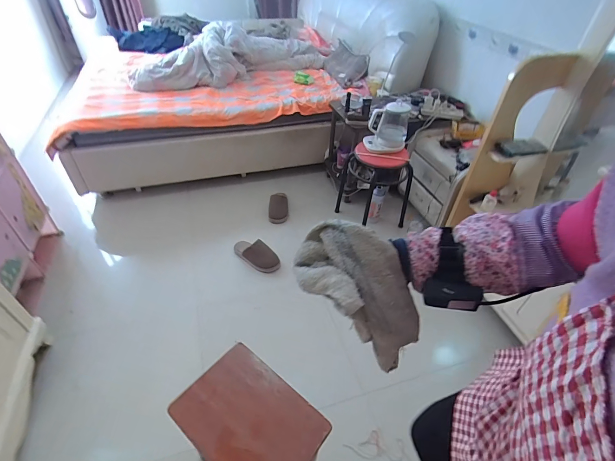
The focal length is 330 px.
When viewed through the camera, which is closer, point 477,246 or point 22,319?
point 477,246

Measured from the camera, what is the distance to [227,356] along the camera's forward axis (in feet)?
3.150

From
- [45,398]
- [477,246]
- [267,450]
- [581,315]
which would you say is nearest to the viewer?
[581,315]

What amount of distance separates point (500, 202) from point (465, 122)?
0.510 m

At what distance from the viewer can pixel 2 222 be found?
136.6 centimetres

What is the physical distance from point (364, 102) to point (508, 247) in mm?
1688

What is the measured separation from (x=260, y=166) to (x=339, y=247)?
192.4 cm

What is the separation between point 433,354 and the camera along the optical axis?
1467mm

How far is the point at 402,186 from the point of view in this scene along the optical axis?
7.035 feet

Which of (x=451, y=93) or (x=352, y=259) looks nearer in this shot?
(x=352, y=259)

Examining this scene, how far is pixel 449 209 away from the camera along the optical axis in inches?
70.61

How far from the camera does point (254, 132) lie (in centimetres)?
218.2

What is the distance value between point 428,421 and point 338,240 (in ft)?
1.934

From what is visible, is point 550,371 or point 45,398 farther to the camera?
point 45,398

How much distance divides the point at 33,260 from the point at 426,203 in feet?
6.881

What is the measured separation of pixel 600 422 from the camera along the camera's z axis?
0.193 meters

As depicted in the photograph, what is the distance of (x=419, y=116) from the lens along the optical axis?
1940 millimetres

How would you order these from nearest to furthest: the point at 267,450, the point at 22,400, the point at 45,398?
the point at 267,450 < the point at 22,400 < the point at 45,398

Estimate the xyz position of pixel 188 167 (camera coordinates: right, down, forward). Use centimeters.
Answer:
(-76.3, -40.8, 215.3)

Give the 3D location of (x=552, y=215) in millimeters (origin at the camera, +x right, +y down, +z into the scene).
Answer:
(297, -18, 405)

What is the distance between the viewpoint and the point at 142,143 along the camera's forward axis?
1970 millimetres

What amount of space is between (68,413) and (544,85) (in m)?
2.242

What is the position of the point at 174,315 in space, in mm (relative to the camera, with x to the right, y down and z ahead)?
(-669, 426, 1685)
